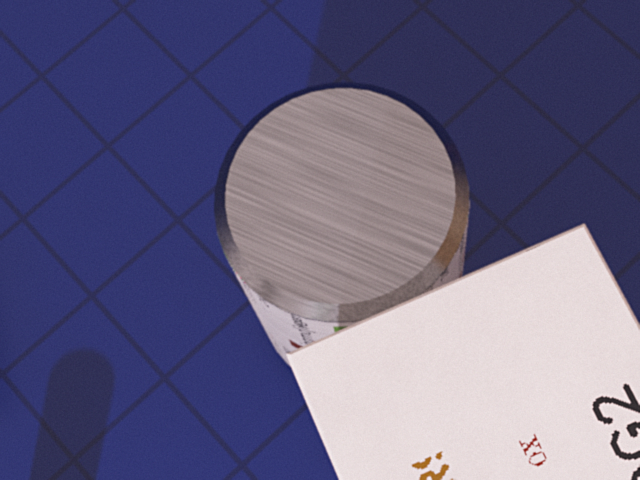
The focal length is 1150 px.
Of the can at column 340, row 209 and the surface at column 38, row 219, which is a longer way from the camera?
surface at column 38, row 219
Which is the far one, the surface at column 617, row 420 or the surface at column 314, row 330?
surface at column 314, row 330
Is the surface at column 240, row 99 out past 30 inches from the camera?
No.
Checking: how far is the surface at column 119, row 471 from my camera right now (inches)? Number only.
16.5
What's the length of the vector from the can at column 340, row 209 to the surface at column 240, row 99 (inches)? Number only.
5.9
